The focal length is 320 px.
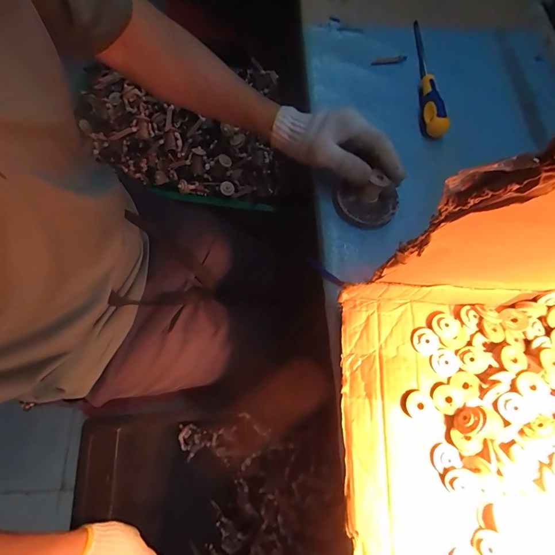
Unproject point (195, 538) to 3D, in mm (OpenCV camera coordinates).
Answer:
(-136, 431, 532)

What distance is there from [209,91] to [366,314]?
1.040ft

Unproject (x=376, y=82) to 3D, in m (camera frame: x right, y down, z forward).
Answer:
(0.153, -0.303, 0.499)

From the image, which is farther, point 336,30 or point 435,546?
point 336,30

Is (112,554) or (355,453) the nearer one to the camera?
(355,453)

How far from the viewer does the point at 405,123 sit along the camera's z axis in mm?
473

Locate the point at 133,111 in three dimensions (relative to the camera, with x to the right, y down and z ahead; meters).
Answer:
(-0.271, -0.312, 0.605)

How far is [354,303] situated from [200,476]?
1.471 feet

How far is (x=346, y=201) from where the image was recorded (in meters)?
0.405

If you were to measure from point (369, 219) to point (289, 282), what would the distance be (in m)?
0.284

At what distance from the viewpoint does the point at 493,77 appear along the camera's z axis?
54.5 centimetres

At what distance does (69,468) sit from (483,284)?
117.0cm

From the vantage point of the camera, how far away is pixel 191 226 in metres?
0.545

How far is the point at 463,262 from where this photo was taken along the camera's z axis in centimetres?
26.6

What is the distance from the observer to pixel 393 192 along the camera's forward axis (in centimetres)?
41.3

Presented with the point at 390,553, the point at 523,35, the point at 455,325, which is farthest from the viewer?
the point at 523,35

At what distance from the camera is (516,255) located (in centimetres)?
24.4

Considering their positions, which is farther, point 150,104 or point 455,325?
point 150,104

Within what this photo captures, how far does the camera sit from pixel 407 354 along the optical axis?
1.121ft

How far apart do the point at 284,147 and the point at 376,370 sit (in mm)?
288

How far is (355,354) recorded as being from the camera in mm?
345

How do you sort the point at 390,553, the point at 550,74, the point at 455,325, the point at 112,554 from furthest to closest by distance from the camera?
the point at 550,74, the point at 112,554, the point at 455,325, the point at 390,553

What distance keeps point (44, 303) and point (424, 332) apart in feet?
1.235
